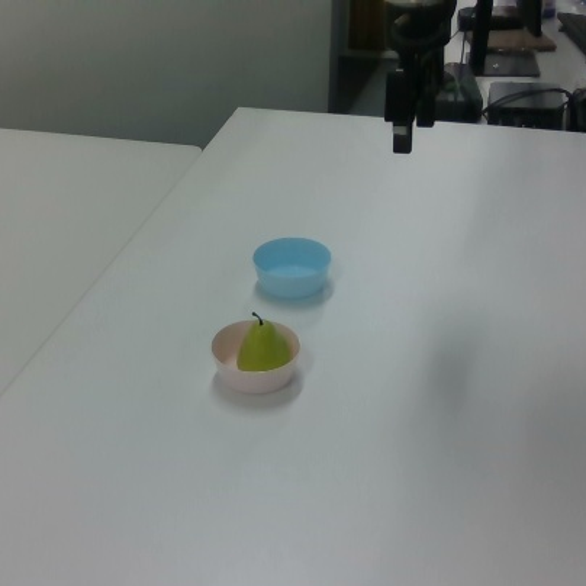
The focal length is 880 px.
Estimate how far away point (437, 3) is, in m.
0.99
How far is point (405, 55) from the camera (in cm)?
101.2
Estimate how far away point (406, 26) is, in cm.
99.4
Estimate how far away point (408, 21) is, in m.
1.00
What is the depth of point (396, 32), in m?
1.01
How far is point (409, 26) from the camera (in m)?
0.99
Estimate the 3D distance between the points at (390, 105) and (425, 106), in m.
0.12
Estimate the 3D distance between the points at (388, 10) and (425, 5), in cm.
4.6
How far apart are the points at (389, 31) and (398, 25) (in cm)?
1.7
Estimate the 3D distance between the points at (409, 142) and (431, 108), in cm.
9.4
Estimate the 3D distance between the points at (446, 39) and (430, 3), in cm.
4.7
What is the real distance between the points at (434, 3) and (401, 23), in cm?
4.1
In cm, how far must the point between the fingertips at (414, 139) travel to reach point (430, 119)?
4.6
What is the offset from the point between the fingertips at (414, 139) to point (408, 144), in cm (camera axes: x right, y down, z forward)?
-1.9, 1.6, -4.5
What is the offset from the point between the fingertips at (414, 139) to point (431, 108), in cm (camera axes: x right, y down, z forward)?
2.5, -4.3, 1.3
